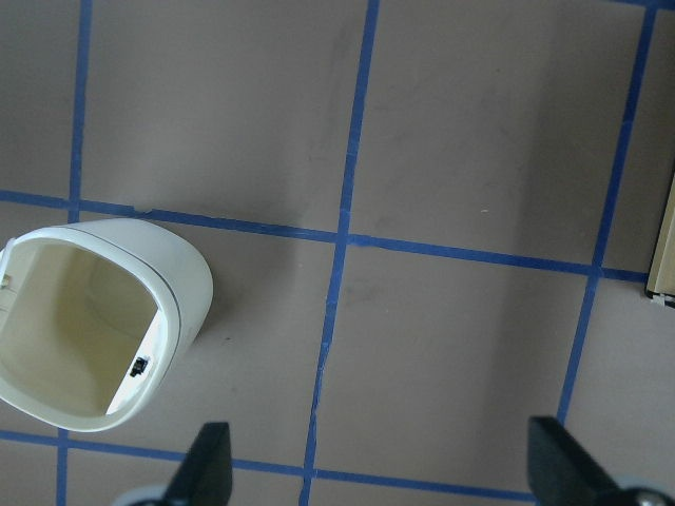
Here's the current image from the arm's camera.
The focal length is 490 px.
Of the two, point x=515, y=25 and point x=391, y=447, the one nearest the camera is point x=515, y=25.
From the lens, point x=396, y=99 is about 42 cm away.
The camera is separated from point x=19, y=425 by 47 cm.
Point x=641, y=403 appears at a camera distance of 47 cm.
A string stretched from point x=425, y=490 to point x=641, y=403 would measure 23 cm.
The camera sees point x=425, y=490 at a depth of 49 cm.
